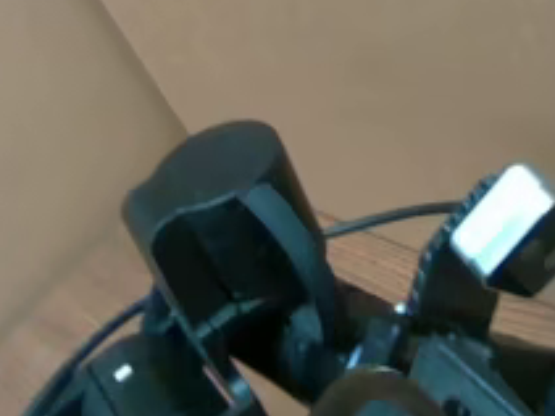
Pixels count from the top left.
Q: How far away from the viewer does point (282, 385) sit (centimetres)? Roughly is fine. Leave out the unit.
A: 36
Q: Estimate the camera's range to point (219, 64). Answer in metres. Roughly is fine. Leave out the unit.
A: 0.81
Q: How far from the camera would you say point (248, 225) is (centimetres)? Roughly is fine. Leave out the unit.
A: 32
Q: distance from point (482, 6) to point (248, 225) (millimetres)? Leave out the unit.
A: 232
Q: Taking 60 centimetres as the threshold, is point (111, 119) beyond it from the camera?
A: Yep
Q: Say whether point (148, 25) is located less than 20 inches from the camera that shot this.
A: Nope
